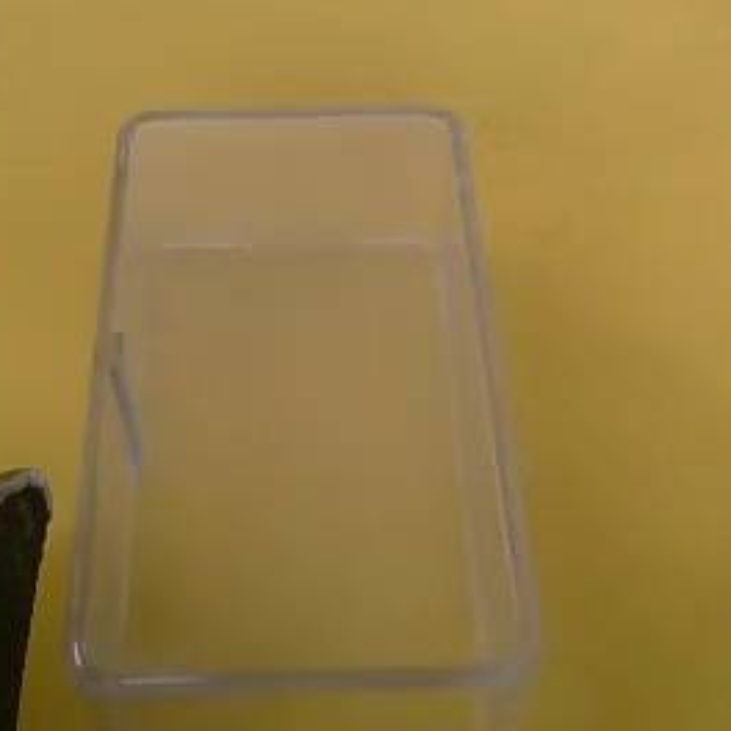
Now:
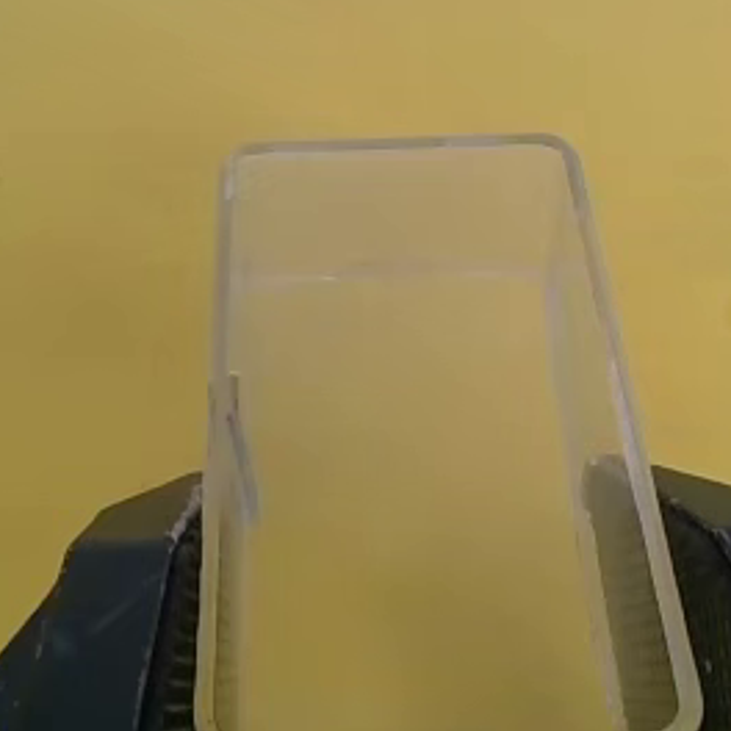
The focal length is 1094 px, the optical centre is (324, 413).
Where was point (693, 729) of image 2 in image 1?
on the gripper
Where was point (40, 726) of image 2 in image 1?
on the gripper
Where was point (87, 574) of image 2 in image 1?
on the gripper
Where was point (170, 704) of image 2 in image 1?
on the gripper
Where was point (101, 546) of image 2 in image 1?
on the gripper
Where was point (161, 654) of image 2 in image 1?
on the gripper
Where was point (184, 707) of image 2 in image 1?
on the gripper
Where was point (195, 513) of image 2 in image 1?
on the gripper
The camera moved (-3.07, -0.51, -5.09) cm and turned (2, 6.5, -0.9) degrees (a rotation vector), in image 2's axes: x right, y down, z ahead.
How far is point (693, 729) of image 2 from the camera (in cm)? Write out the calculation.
In image 1: it moves with the camera, so can't triangulate
Estimated depth ≈ 7.3 cm
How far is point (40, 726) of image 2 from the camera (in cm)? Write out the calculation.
In image 1: it moves with the camera, so can't triangulate
Estimated depth ≈ 6.3 cm
